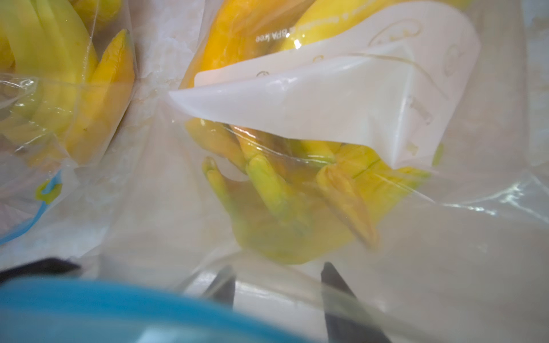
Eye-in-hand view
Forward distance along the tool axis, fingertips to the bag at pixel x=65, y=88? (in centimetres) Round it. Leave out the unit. 14
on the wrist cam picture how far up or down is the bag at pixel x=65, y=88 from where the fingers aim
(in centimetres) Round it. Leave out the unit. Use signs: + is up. +7
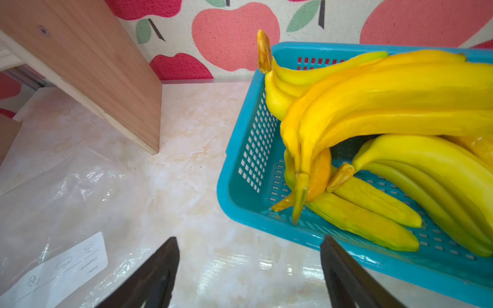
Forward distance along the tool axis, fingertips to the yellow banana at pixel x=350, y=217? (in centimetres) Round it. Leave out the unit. 9
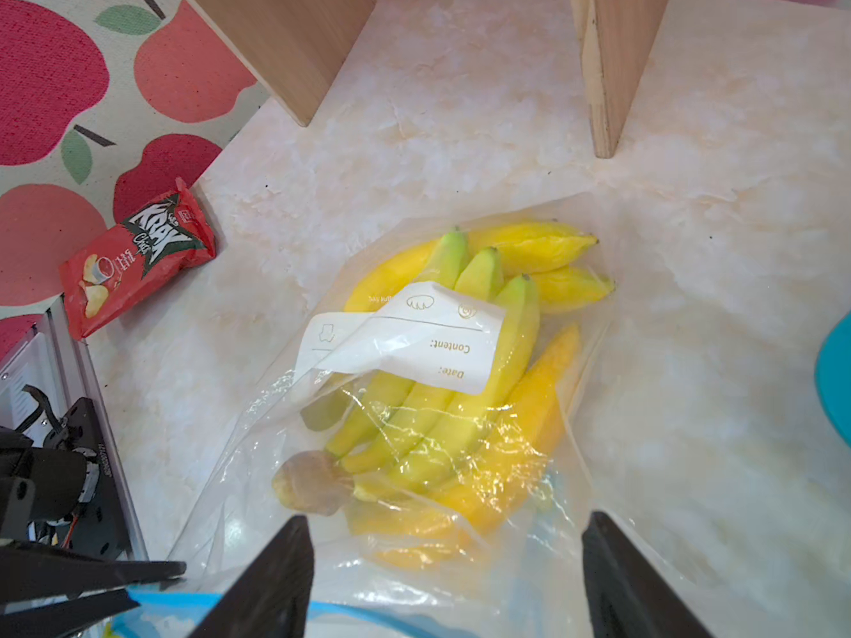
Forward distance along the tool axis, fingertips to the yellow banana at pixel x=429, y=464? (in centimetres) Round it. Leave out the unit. 11
